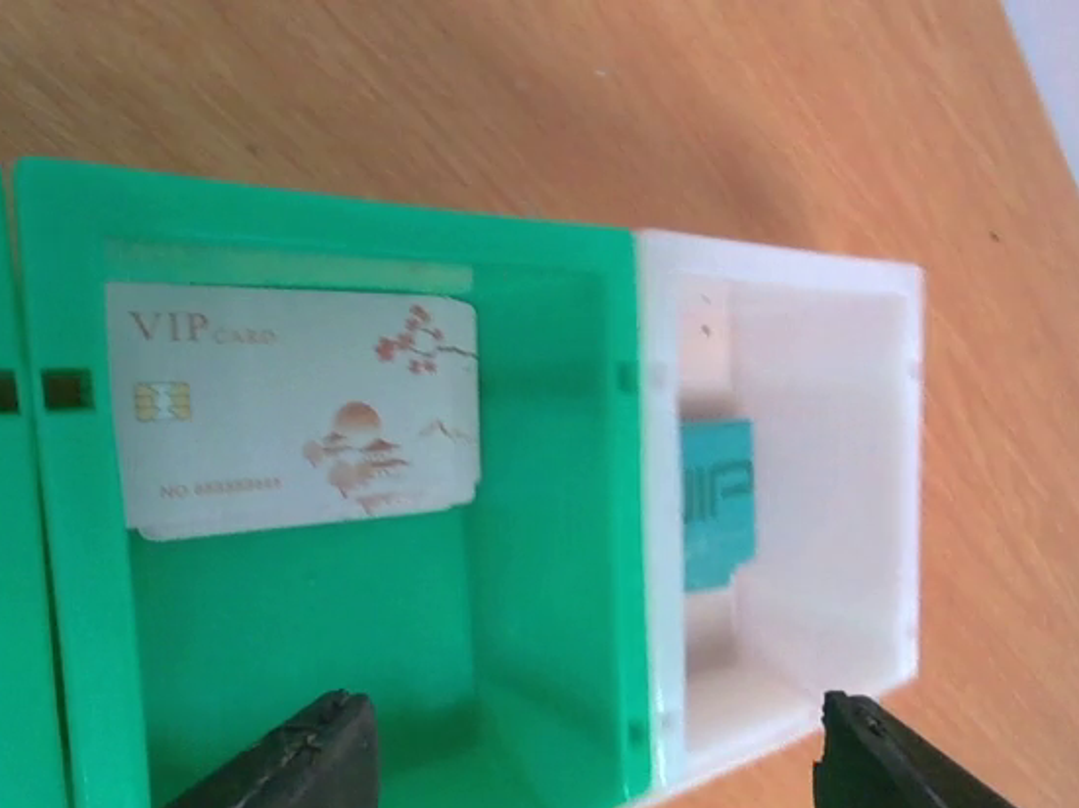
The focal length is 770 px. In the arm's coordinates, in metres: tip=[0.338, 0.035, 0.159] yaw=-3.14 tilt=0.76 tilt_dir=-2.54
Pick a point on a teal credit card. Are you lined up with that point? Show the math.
Teal credit card: at (717, 448)
Spot straight below the gripper: (271, 561)
Gap right in the picture ≈ 0.157 m
Gap up in the picture ≈ 0.030 m
Picture right, in the arm's axes = (cos(yaw), sin(yaw)) = (cos(-3.14), sin(-3.14)) = (-1.000, -0.002)
Picture up, in the arm's axes = (-sin(yaw), cos(yaw)) = (0.002, -1.000)
Move = gap right × picture right + gap up × picture up = 0.157 × (-1.000, -0.002) + 0.030 × (0.002, -1.000) = (-0.157, -0.030) m
Goal = tip + move = (0.338, 0.035) + (-0.157, -0.030) = (0.181, 0.005) m
Distance to move = √((-0.157)² + (-0.030)²) = 0.160 m
Lined up (within 0.02 m)? 0.160 ≥ 0.02, so no
